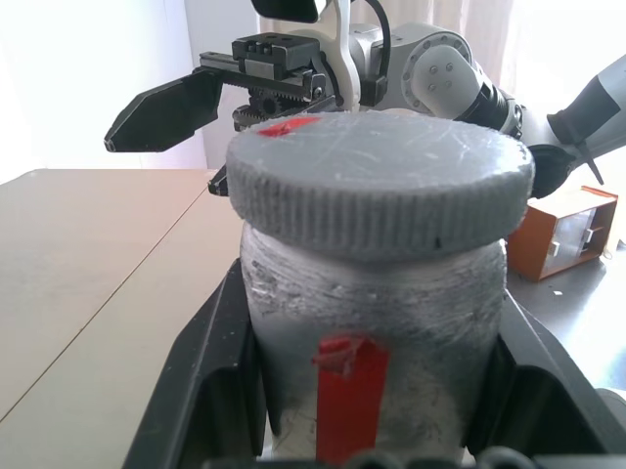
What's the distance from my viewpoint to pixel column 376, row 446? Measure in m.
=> 0.064
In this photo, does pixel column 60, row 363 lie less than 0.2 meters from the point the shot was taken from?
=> no
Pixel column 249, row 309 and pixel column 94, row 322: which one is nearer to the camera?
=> pixel column 249, row 309
